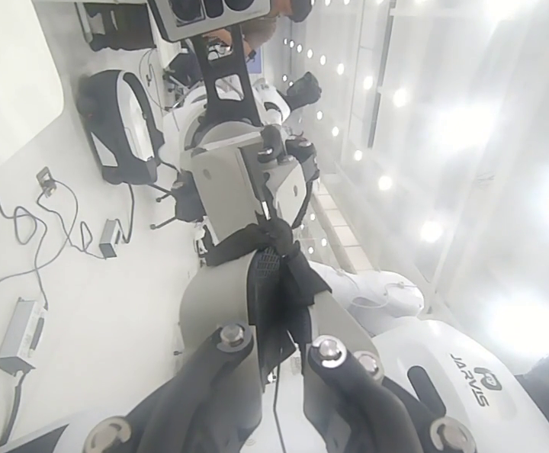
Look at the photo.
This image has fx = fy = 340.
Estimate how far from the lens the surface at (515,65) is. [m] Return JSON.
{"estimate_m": 4.03}
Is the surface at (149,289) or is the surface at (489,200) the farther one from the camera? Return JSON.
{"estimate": "surface at (489,200)"}
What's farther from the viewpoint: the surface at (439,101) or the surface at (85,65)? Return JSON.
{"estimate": "surface at (439,101)"}
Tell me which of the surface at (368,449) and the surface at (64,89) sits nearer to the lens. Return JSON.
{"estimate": "surface at (368,449)"}
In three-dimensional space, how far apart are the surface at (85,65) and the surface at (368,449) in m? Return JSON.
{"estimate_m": 2.94}
